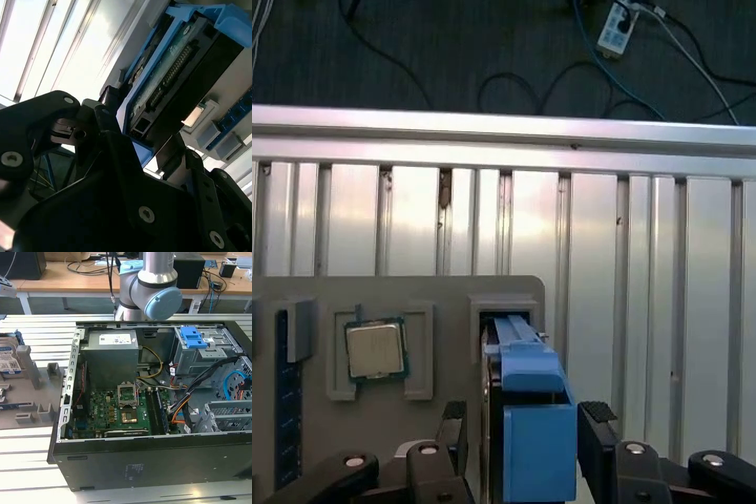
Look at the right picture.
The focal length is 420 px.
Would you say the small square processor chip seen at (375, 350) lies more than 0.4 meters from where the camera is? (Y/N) N
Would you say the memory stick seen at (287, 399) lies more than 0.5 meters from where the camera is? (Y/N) N
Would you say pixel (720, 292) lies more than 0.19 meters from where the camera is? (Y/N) Y
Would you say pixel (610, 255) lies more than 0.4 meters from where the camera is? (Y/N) N
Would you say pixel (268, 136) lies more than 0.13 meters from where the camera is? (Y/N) Y
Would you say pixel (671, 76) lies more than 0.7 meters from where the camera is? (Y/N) Y
